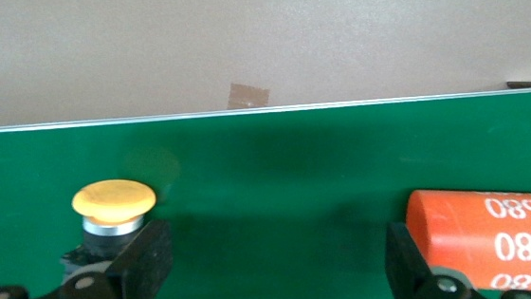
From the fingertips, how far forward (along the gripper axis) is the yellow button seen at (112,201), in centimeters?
Approx. 3.0 cm.

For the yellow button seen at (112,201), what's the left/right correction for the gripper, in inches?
Estimate: 3.6 in to the left.

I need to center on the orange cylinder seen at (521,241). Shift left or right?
Easy: right.

